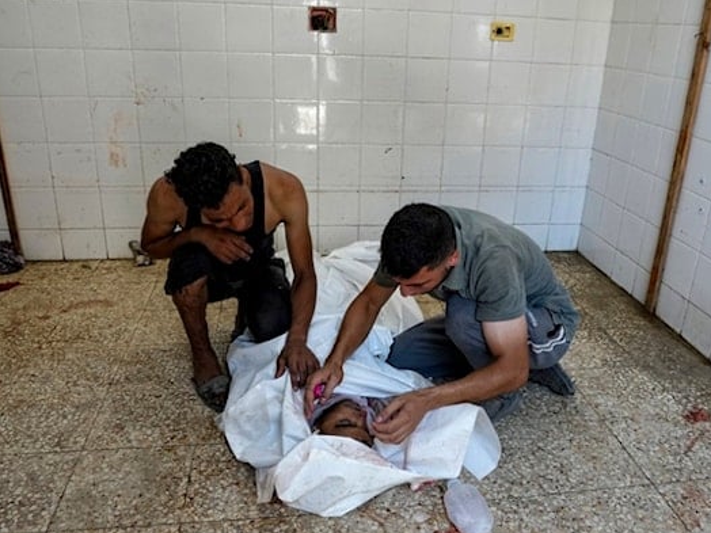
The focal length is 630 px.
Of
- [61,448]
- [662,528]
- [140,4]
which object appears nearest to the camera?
[662,528]

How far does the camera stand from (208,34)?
262 centimetres

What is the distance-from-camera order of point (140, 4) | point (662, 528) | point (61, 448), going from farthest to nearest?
point (140, 4) → point (61, 448) → point (662, 528)

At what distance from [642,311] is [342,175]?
1.41 meters

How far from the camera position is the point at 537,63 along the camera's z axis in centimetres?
280

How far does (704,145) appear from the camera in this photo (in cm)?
214

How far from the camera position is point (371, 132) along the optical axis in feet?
9.26

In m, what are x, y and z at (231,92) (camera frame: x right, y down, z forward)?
(-0.51, -0.73, 2.70)

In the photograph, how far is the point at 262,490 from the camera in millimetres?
1502

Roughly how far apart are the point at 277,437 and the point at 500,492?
57cm

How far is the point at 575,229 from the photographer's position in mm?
3113

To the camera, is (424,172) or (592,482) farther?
(424,172)

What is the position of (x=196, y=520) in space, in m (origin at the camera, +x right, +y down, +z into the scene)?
(-0.36, 0.58, 1.45)

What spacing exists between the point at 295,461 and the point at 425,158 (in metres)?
1.80

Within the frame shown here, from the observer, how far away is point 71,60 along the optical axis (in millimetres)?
2619

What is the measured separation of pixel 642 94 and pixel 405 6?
105 centimetres

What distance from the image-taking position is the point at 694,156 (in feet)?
7.22

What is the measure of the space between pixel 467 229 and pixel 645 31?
5.33ft

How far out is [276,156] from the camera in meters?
2.81

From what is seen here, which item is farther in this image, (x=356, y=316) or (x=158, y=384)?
(x=158, y=384)

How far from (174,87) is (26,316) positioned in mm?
1075

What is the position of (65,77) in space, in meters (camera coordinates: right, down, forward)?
(-1.16, -0.76, 2.64)

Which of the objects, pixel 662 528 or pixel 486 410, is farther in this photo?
pixel 486 410
